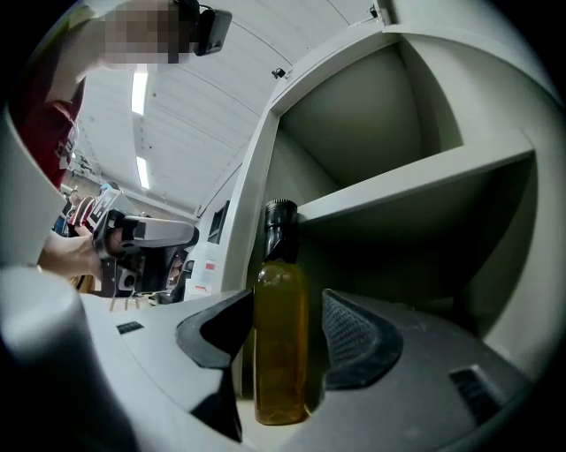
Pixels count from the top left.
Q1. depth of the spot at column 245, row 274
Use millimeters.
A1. 118 millimeters.

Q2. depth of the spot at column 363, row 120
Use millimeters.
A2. 219 millimeters.

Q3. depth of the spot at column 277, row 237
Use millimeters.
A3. 101 millimeters.

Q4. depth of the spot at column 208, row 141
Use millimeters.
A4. 1840 millimeters.

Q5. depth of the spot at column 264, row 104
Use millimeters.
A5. 1341 millimeters.

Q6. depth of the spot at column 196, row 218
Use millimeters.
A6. 4049 millimeters.

